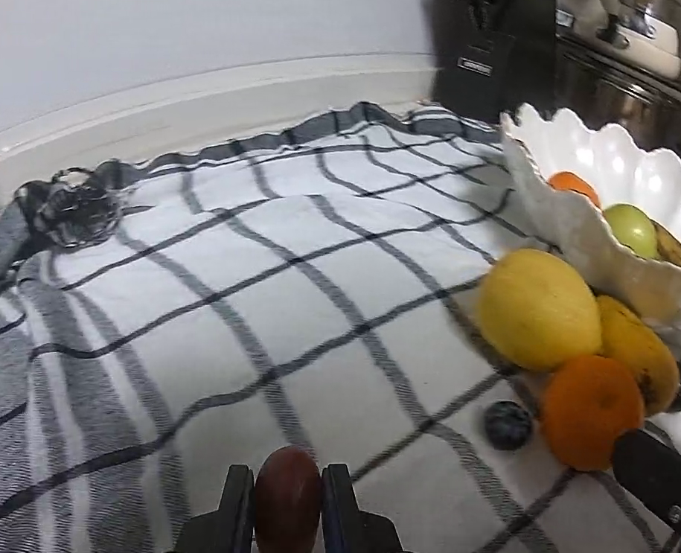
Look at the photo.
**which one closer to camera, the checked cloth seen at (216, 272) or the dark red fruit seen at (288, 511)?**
The dark red fruit, by the look of it.

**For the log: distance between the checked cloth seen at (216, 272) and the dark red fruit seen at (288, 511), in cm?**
Approximately 16.7 centimetres.

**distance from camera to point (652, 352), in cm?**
Maybe 18.2 centimetres.

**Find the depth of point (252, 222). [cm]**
About 28.4 centimetres from the camera.

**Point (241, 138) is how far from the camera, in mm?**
Looks like 396 millimetres.

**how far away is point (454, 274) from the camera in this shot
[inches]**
I'd estimate 10.4 inches.

